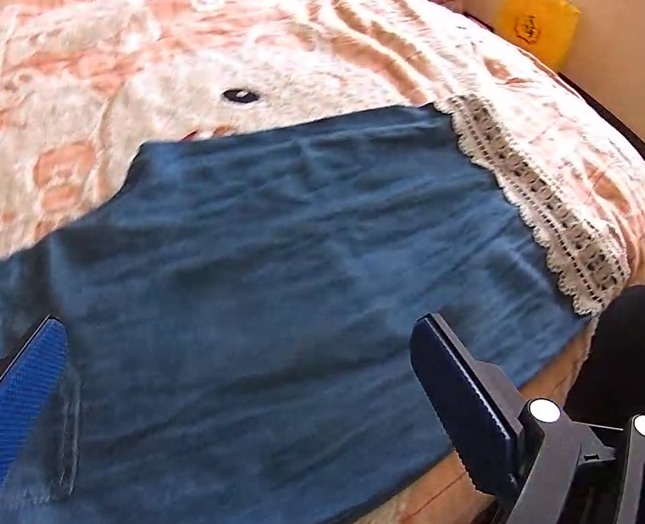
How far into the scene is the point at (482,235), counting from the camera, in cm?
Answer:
26.4 cm.
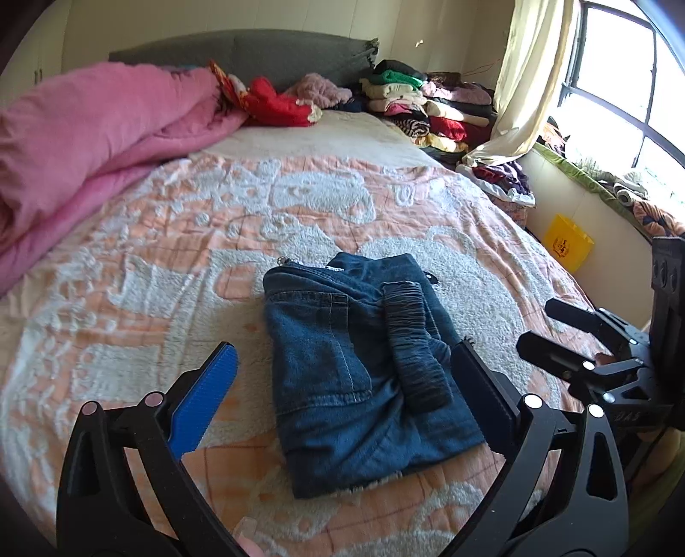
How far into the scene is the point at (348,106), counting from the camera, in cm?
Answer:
141.1 cm.
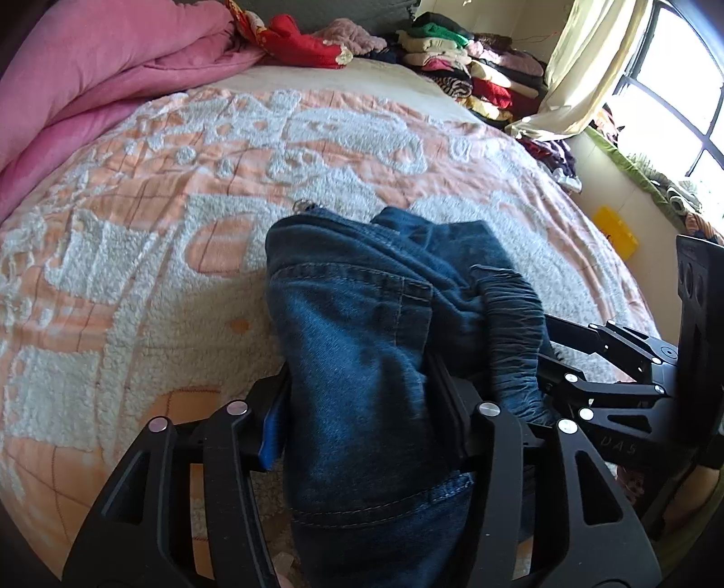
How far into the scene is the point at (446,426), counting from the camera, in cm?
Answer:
7.6 cm.
